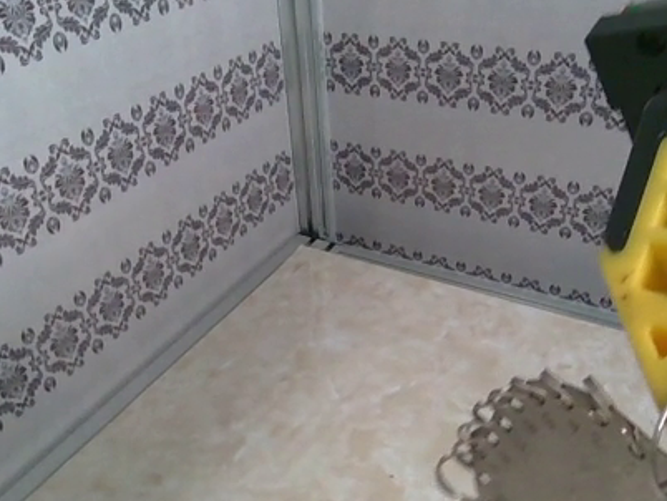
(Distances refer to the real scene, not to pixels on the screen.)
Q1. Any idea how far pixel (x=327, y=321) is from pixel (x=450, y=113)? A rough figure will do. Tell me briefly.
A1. Around 27 centimeters, point to point.

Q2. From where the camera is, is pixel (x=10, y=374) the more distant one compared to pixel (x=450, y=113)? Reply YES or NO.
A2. NO

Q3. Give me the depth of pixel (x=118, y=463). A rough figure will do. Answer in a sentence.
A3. The camera is 55 centimeters from pixel (x=118, y=463).

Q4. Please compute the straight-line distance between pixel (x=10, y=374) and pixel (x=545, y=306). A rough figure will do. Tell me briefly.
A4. Best guess: 55 centimeters.

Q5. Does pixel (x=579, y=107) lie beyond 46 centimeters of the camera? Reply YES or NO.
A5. YES

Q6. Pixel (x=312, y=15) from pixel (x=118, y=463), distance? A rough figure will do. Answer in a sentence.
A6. I'd say 53 centimeters.

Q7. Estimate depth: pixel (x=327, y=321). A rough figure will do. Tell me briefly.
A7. Looks like 71 centimeters.

